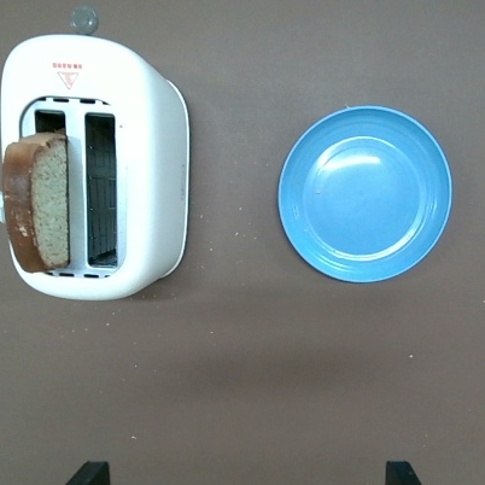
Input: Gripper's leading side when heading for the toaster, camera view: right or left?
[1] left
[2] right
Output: [1]
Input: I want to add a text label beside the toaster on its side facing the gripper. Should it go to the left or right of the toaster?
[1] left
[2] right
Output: [2]
